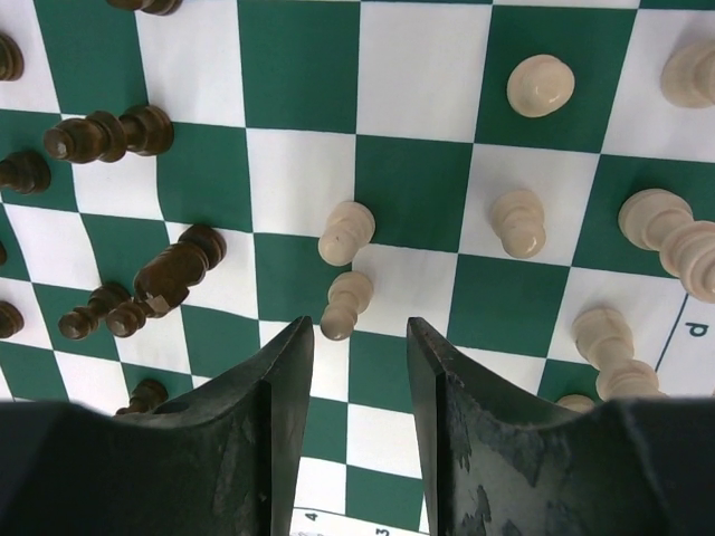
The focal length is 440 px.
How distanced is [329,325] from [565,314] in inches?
3.24

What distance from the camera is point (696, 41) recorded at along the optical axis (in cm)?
11.4

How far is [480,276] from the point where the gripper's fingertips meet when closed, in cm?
4.7

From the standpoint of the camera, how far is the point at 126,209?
16.9 cm

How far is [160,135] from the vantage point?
0.148 m

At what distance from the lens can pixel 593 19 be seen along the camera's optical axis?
11.6 cm

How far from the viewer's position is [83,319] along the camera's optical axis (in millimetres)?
168

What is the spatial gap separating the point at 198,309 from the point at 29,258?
0.081m

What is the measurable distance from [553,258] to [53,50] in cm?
18.5

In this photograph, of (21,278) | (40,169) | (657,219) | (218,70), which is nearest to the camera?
(657,219)

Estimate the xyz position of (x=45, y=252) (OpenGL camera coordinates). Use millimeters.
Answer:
(-137, 9, -187)

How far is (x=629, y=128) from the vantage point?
4.91 inches

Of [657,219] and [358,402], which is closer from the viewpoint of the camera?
[657,219]

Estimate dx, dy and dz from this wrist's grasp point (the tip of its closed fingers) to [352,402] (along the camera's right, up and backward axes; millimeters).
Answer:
(-2, -36, -38)

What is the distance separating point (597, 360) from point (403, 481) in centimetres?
10.9

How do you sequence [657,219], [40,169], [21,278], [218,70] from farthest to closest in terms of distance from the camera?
[21,278] > [40,169] > [218,70] > [657,219]

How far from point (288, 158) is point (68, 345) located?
15.0 cm

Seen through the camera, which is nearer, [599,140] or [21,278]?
[599,140]

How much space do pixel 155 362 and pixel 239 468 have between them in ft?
0.506

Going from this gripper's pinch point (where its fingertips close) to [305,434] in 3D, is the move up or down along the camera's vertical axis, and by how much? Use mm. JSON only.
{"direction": "down", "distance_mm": 55}

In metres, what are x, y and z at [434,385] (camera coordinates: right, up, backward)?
(0.016, -0.025, -0.096)

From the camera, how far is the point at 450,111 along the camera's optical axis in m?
0.132

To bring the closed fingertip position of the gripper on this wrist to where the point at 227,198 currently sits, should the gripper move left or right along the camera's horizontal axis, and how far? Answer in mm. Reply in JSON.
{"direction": "left", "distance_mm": 47}

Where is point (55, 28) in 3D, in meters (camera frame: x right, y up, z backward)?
(-0.103, 0.082, -0.146)

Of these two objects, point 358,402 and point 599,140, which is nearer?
point 599,140

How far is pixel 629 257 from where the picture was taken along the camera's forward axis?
140 mm

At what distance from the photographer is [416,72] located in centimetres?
13.0
